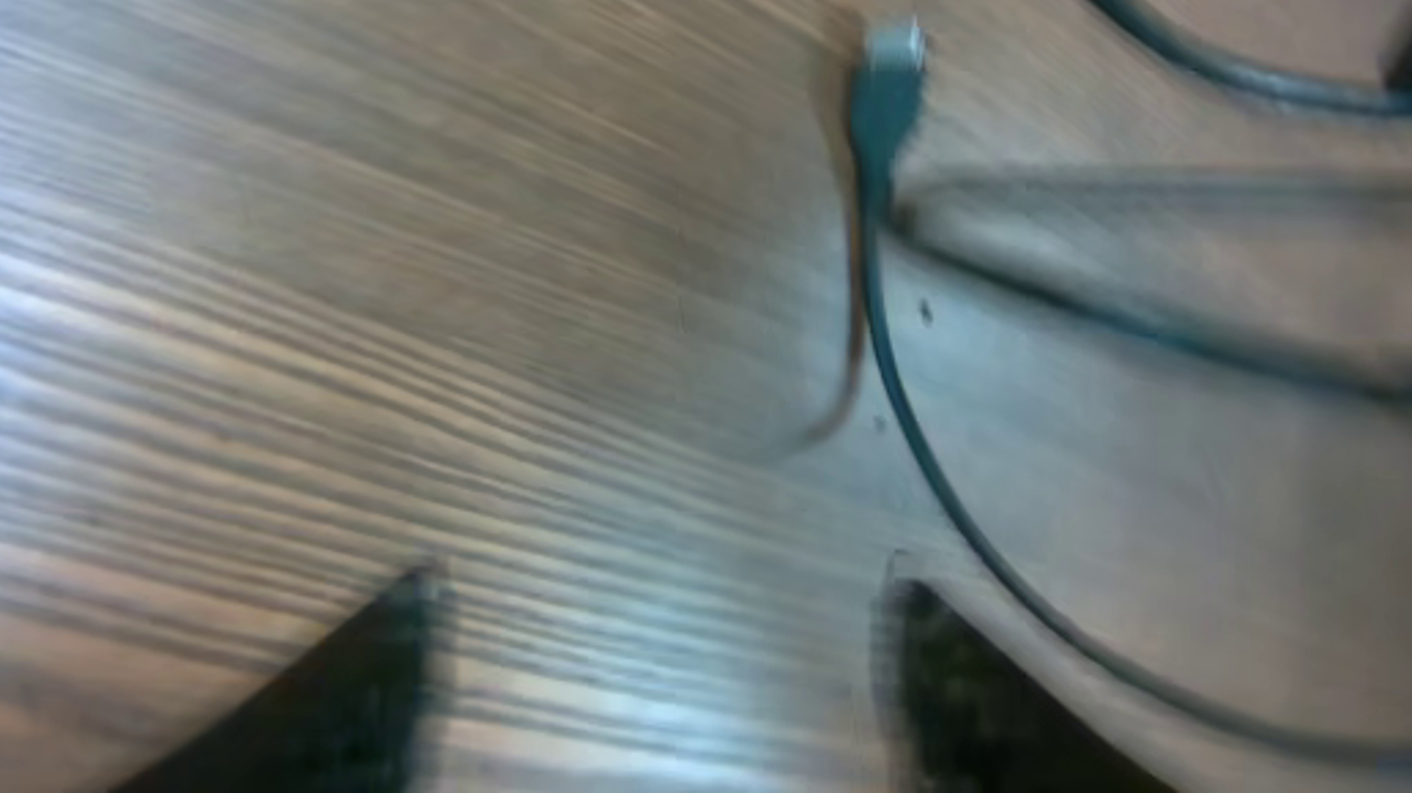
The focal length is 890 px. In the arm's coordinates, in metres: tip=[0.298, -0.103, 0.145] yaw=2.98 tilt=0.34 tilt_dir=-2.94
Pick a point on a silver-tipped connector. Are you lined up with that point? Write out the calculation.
Silver-tipped connector: pixel (898, 39)
Spot straight below the gripper: (487, 242)
Gap right in the picture ≈ 0.119 m
Gap up in the picture ≈ 0.052 m
Picture right, in the arm's axes = (cos(yaw), sin(yaw)) = (cos(2.98), sin(2.98)) = (-0.987, 0.161)
Picture up, in the arm's axes = (-sin(yaw), cos(yaw)) = (-0.161, -0.987)
Move = gap right * picture right + gap up * picture up = 0.119 * (-0.987, 0.161) + 0.052 * (-0.161, -0.987) = (-0.126, -0.032) m
New position = tip + move = (0.298, -0.103) + (-0.126, -0.032) = (0.172, -0.135) m
Length of the move = sqrt((-0.126)^2 + (-0.032)^2) = 0.130 m
Lined up (within 0.02 m)? 0.130 >= 0.02, so no
